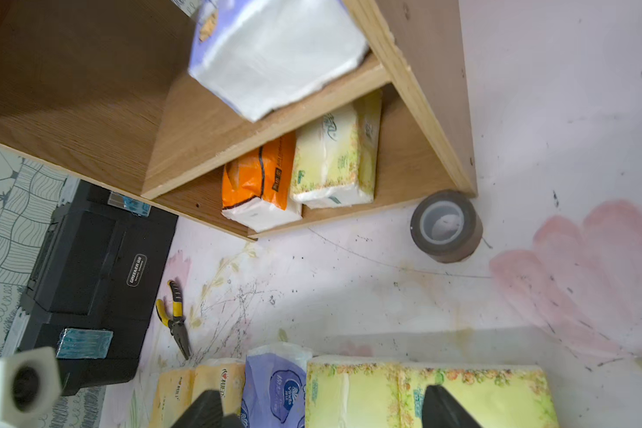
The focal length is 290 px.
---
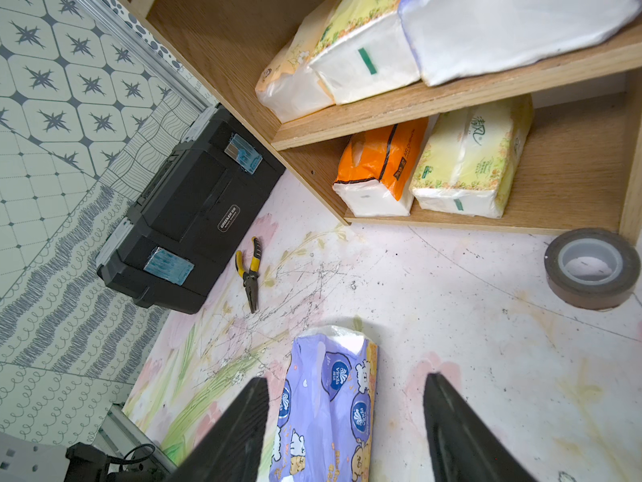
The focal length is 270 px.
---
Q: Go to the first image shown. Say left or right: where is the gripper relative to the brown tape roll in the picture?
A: left
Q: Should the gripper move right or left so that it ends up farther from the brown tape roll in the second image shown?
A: left
